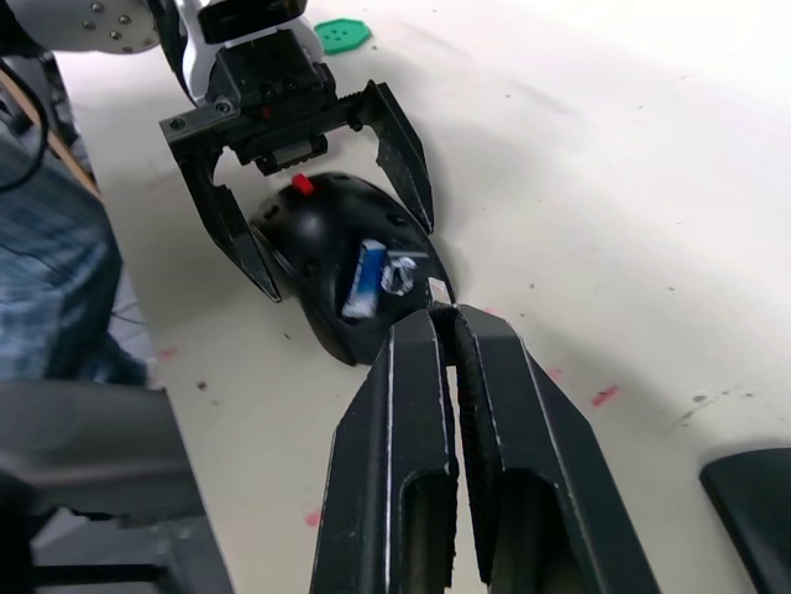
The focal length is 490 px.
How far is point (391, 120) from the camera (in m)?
0.221
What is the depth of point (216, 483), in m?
0.156
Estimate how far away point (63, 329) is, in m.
0.666
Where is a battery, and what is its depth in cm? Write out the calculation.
Position in the image: (365, 279)
Edge pixels: (356, 318), (378, 242)
Size in the image = √((378 - 356)² + (318 - 242)²) = 79 px
Actual size ≈ 3.2 cm
Distance = focal length × actual size / size in the image = 490 × 3.2 / 79 = 19.8 cm
